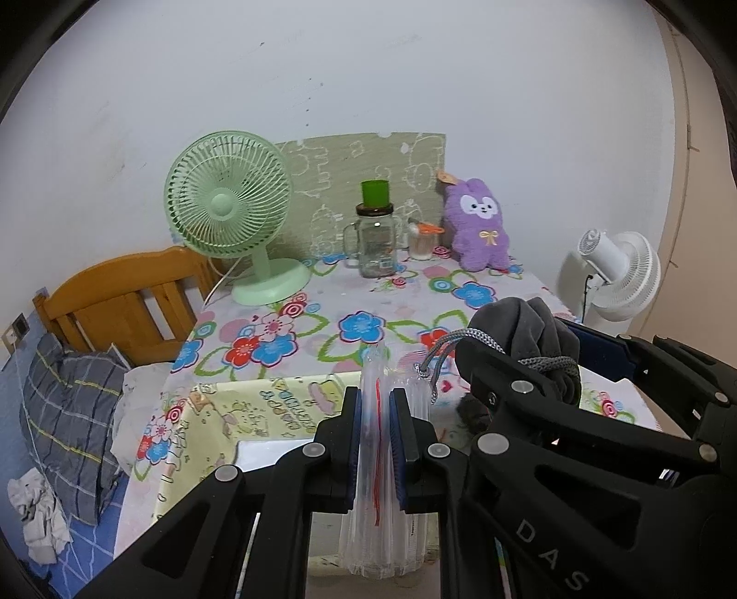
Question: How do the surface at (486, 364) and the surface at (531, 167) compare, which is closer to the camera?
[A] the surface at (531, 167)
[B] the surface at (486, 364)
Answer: [B] the surface at (486, 364)

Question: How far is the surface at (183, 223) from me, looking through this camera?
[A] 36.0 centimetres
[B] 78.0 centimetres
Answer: [A] 36.0 centimetres

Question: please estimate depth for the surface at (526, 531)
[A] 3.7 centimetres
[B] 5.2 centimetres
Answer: [A] 3.7 centimetres

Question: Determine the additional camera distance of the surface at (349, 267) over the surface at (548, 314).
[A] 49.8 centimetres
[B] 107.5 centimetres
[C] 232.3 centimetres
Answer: [A] 49.8 centimetres

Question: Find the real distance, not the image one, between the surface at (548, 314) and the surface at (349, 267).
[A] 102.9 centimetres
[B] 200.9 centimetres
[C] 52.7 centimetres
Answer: [C] 52.7 centimetres

